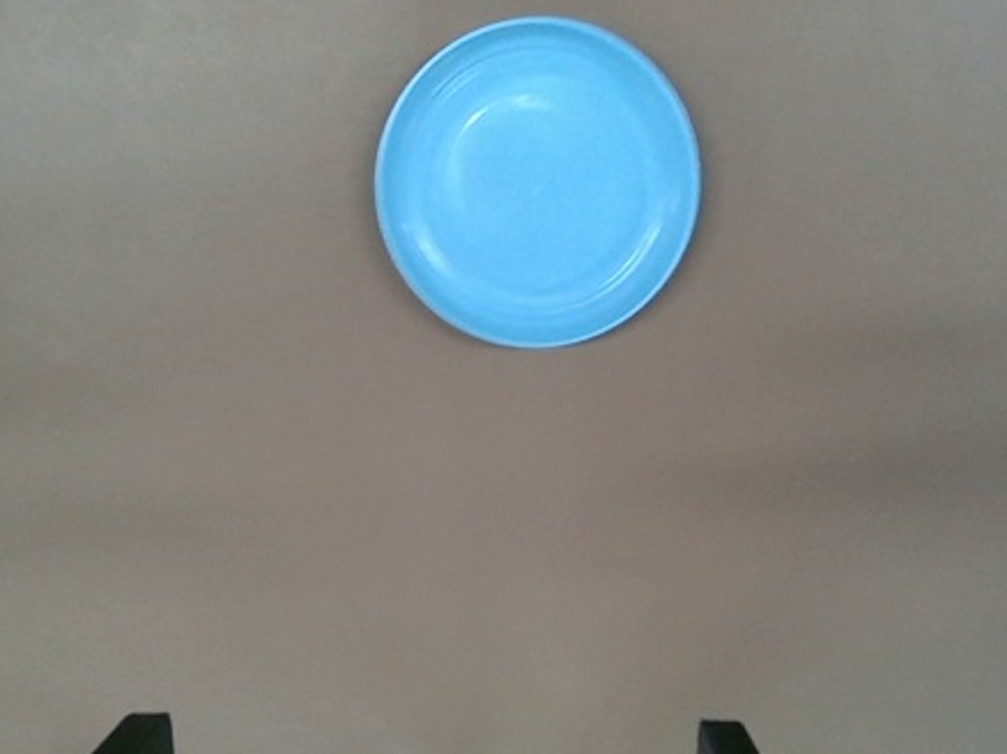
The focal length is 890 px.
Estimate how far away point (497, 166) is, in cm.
56.7
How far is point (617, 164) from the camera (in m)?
0.562
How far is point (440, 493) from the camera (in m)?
0.643
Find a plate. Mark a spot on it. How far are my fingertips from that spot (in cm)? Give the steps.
Where the fingertips would meet: pixel (443, 736), depth ≈ 16.4 cm
Plate: pixel (539, 157), depth ≈ 56.4 cm
Ahead = object depth − fingertip depth = 56.4 − 16.4 = 40.0 cm
Right of the fingertips ≈ 3.4 cm
Down from the fingertips ≈ -22.2 cm
Distance = √(ahead² + right² + down²) = √(40.0² + 3.4² + (-22.2)²) = 45.9 cm
